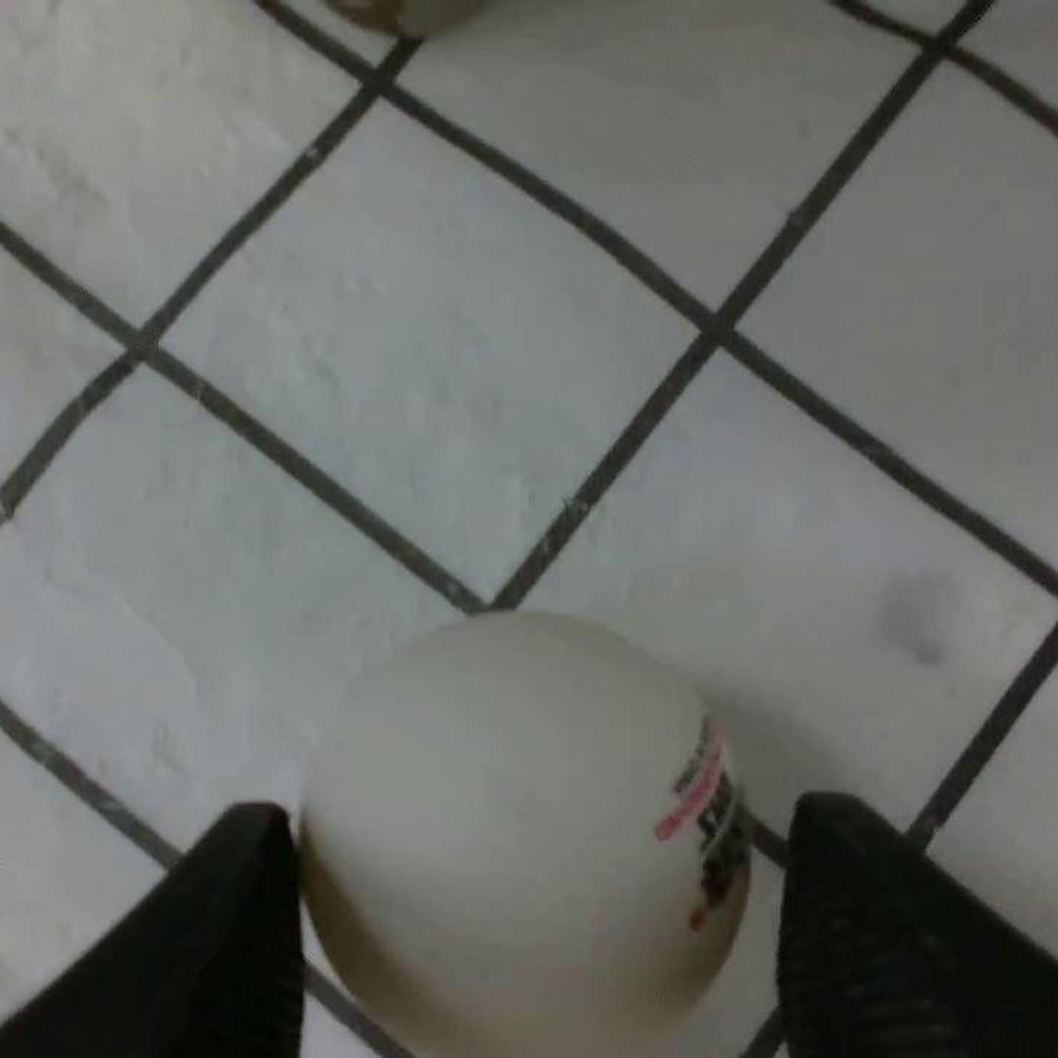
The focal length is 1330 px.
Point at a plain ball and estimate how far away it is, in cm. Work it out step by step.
Pixel: (520, 803)
Edge pixels: (303, 835), (747, 835)
Apparent size = 747 - 303 = 444 px
True size ~ 3.8 cm
Distance = focal length * true size / apparent size = 1330 * 3.8 / 444 = 11.4 cm
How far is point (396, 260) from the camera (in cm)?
14.6
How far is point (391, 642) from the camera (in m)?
0.139
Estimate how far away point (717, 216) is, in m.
0.146
